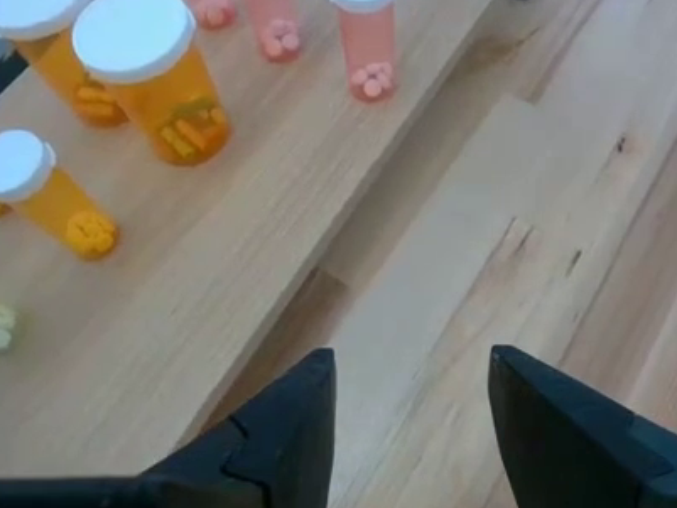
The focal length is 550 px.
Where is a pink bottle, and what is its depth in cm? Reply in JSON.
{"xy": [368, 9], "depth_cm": 21.6}
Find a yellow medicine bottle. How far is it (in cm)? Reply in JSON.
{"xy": [16, 172], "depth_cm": 19.2}
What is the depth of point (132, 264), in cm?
24.5
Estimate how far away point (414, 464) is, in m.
0.248
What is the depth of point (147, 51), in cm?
20.3
